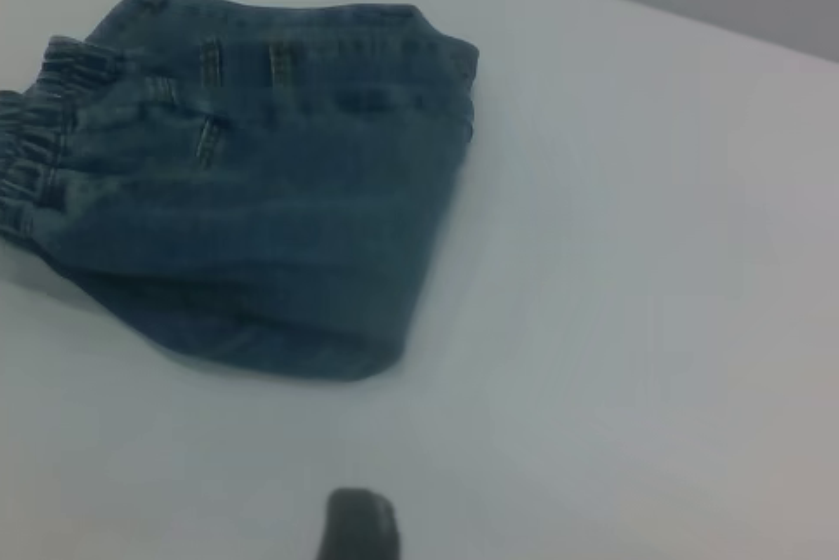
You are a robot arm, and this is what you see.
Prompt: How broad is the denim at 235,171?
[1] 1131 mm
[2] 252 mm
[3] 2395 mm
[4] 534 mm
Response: 2

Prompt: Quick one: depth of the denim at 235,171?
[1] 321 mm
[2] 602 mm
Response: 2

